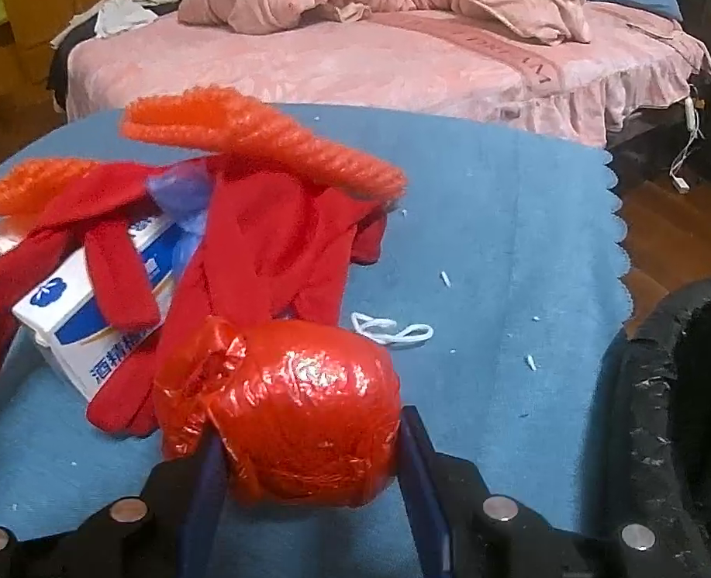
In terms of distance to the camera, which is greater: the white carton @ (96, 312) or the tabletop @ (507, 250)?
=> tabletop
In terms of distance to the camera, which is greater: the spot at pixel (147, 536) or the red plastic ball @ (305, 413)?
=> red plastic ball @ (305, 413)
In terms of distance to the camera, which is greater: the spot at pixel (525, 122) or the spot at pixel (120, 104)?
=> spot at pixel (525, 122)
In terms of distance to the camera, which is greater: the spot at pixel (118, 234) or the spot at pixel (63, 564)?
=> spot at pixel (118, 234)
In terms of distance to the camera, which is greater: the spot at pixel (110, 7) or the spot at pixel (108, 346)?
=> spot at pixel (110, 7)
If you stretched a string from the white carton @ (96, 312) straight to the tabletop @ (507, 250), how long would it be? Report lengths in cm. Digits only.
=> 21.3
